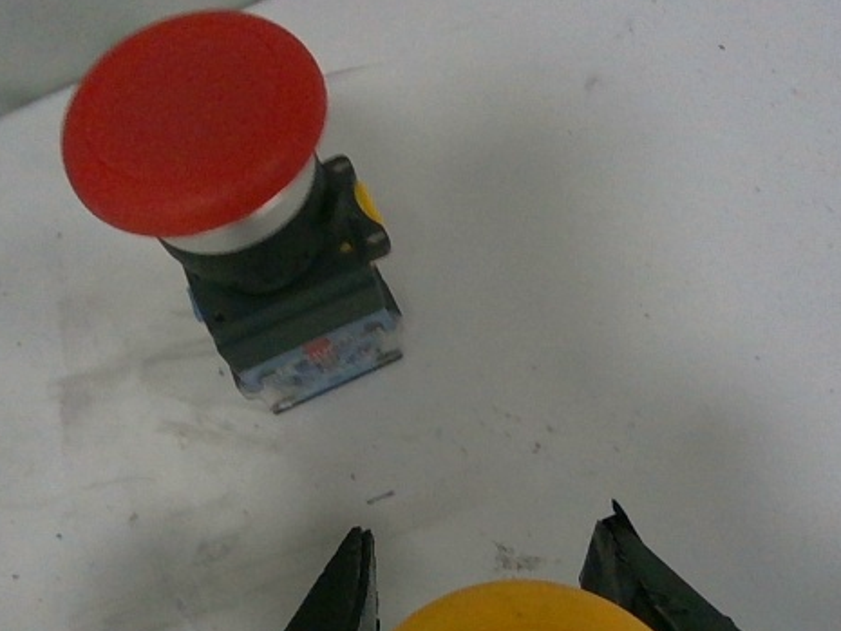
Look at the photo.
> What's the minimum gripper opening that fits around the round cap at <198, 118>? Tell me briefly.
The real-world width of the round cap at <198, 118> is close to 4 centimetres.
